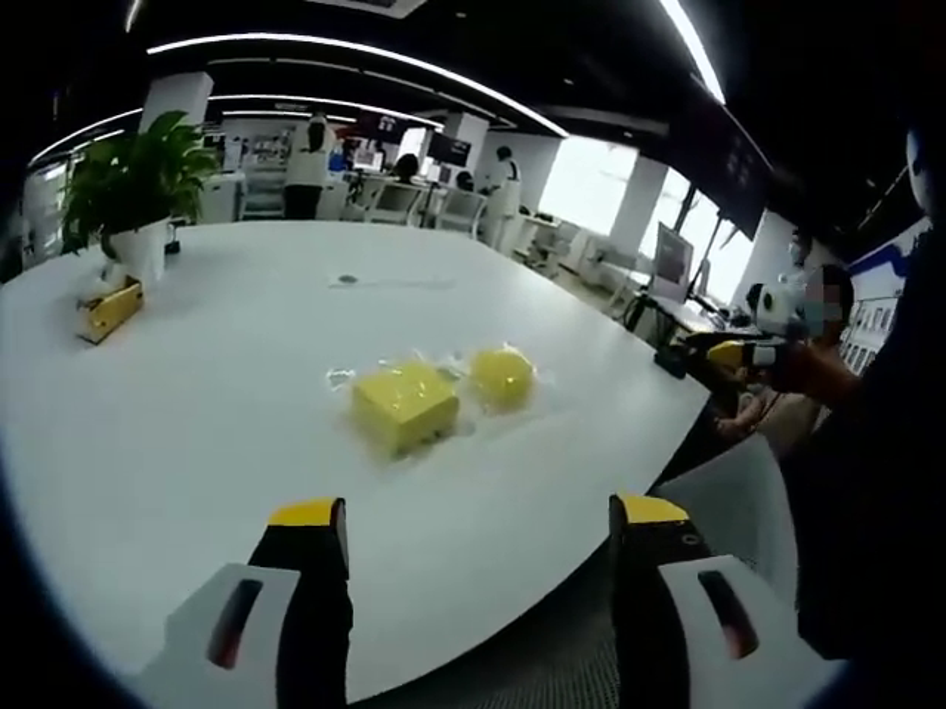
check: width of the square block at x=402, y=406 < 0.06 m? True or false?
False

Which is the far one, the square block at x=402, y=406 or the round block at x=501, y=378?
The round block

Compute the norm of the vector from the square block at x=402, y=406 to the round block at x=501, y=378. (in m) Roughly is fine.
0.14 m

